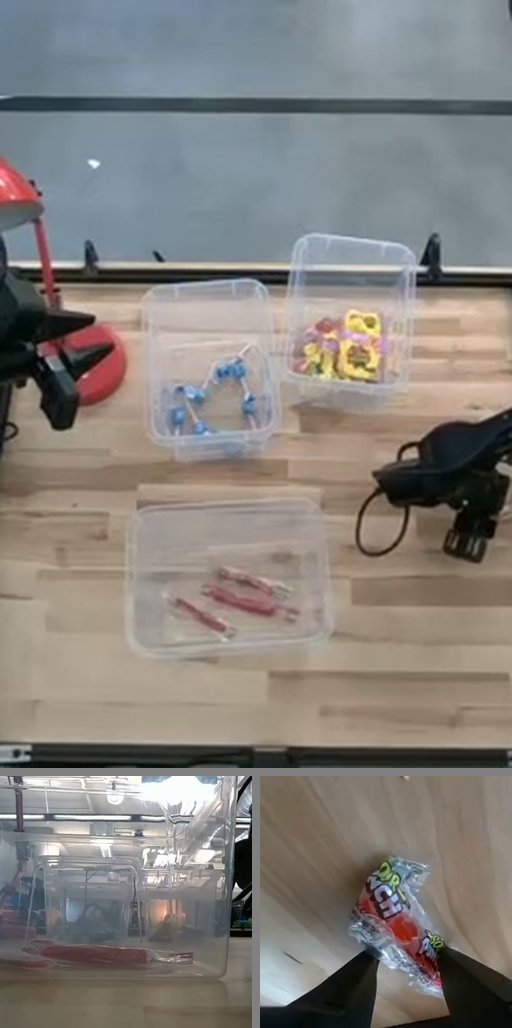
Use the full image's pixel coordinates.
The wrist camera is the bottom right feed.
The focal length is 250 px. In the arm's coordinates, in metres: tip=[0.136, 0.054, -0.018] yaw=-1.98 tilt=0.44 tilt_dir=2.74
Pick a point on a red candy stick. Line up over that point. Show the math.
Red candy stick: pixel (398, 924)
Where the gripper would land: (411, 955)
Error right in the picture ≈ -0.007 m
Error up in the picture ≈ 0.030 m
Picture right, in the arm's axes = (cos(yaw), sin(yaw)) = (cos(-1.98), sin(-1.98)) = (-0.398, -0.917)
Picture up, in the arm's axes = (-sin(yaw), cos(yaw)) = (0.917, -0.398)
Move = error right × picture right + error up × picture up = -0.007 × (-0.398, -0.917) + 0.030 × (0.917, -0.398) = (0.030, -0.006) m
Goal = tip + move = (0.136, 0.054) + (0.030, -0.006) = (0.166, 0.048) m
Distance to move = √(0.030² + (-0.006)²) = 0.031 m
Lined up before the move (within 0.02 m)? 0.031 ≥ 0.02, so no
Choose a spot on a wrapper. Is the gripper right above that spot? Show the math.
Wrapper: pixel (417, 965)
Where the gripper would land: (411, 955)
Error right in the picture ≈ 0.001 m
Error up in the picture ≈ 0.006 m (as if seen from straight overhead; perspective puts the point's pixel below the landing spot)
Picture right, in the arm's axes = (cos(yaw), sin(yaw)) = (cos(-1.98), sin(-1.98)) = (-0.398, -0.917)
Picture up, in the arm's axes = (-sin(yaw), cos(yaw)) = (0.917, -0.398)
Move = error right × picture right + error up × picture up = 0.001 × (-0.398, -0.917) + 0.006 × (0.917, -0.398) = (0.005, -0.003) m
Goal = tip + move = (0.136, 0.054) + (0.005, -0.003) = (0.141, 0.051) m
Distance to move = √(0.005² + (-0.003)²) = 0.006 m
Lined up (within 0.02 m)? 0.006 < 0.02, so yes
